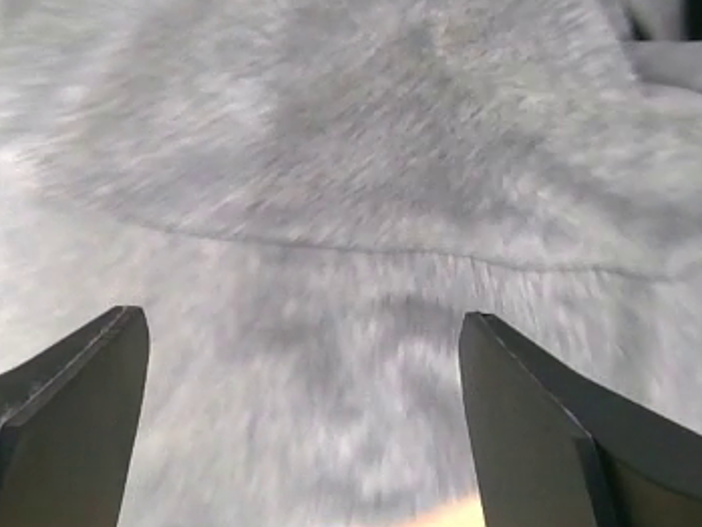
Question: Please give distance of the point at (173,224) from the point at (218,431). Use metres. Digits only.
Answer: 0.065

Question: Please give distance of the point at (670,365) from the point at (457,178). Use metres. Digits only.
Answer: 0.074

Question: Please give distance of the point at (594,463) from the point at (119,65). Use metres. Digits only.
Answer: 0.183

Question: Estimate how far from the lens the point at (218,431) is. Use metres. Digits only.
Answer: 0.241

Question: What's the distance to the point at (457,178) from the camera position? Use metres. Digits only.
Answer: 0.216

Question: depth from camera for the point at (119,65)
Use metres. Digits only.
Answer: 0.221

